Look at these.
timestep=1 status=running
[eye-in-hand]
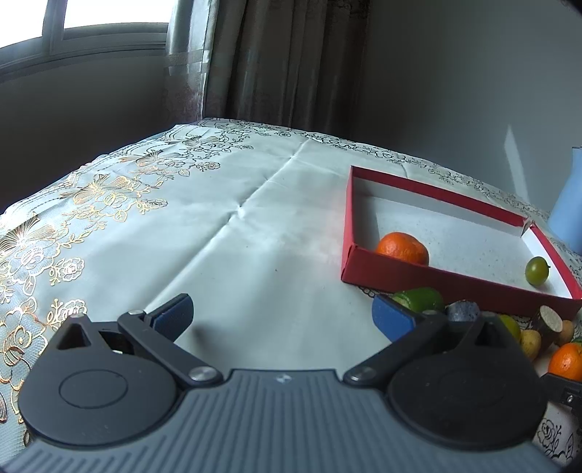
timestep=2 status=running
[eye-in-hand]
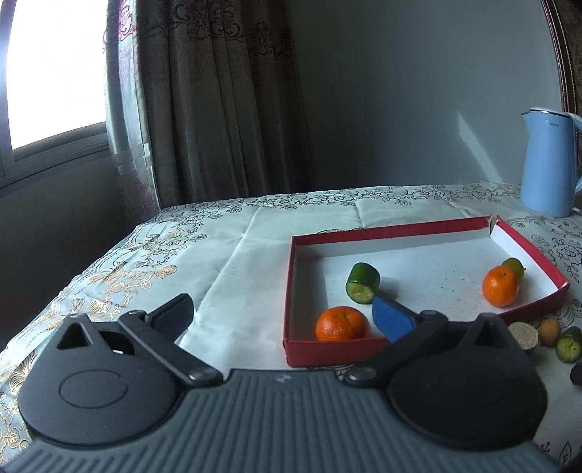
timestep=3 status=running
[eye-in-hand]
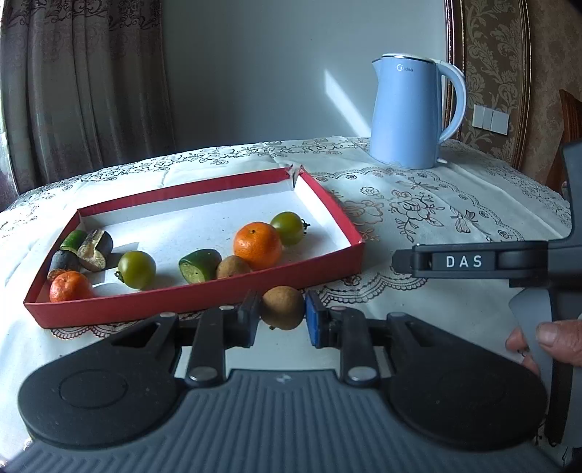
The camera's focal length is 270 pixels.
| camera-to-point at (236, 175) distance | 35 cm |
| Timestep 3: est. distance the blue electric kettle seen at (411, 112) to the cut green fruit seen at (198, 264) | 46 cm |
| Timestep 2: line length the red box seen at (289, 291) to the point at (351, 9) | 129 cm |
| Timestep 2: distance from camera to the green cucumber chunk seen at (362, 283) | 25 cm |
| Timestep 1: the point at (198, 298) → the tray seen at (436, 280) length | 17 cm |
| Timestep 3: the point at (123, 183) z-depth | 45 cm |
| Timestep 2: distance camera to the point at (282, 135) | 120 cm |
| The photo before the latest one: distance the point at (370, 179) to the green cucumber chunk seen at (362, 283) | 105 cm |
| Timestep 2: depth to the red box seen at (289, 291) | 26 cm |
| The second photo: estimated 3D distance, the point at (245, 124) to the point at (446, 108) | 82 cm |
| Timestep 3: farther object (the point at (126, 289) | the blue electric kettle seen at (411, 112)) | the blue electric kettle seen at (411, 112) |
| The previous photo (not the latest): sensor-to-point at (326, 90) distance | 115 cm |
